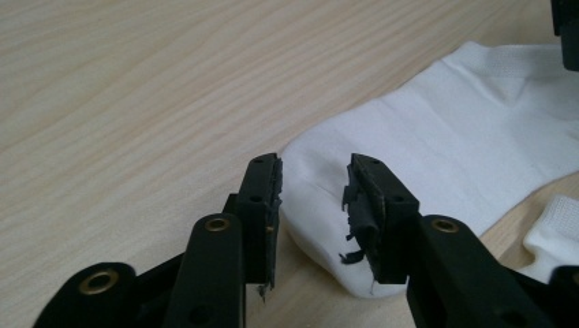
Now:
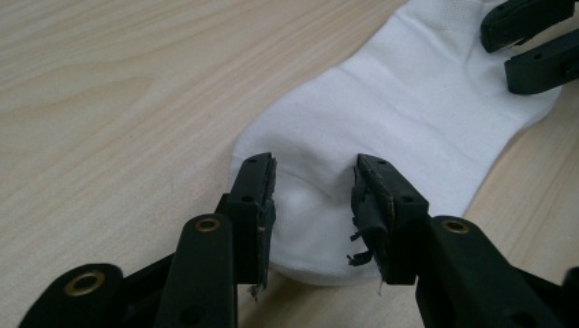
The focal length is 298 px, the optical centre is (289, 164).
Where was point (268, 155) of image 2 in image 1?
on the gripper
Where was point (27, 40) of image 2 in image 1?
[116, 205]
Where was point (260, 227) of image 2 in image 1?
on the gripper
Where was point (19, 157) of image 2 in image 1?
out of view
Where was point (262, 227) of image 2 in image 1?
on the gripper
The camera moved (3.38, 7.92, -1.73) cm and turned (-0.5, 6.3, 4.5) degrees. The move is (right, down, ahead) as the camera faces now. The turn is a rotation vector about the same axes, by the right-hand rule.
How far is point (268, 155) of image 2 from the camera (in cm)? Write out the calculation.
Same point in image 1: it moves with the camera, so can't triangulate
Depth ≈ 9.4 cm
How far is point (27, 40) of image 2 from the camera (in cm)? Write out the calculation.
Same point in image 1: (116, 205)
Lens distortion: small
Without the rotation = (116, 205) rotated by (0.5, -6.3, -4.5) degrees = (73, 221)
Disparity in y = 221 − 40 = 181 px
Pixels from centre = 221 − 164 = 57 px
Depth = (focal length × move down − pixels from centre × move ahead) ÷ disparity = (298 × 7.92 − 57 × (-1.73)) ÷ 181 = (2360.16 − (-98.61)) ÷ 181 = 2458.77 ÷ 181 = 13.6 cm
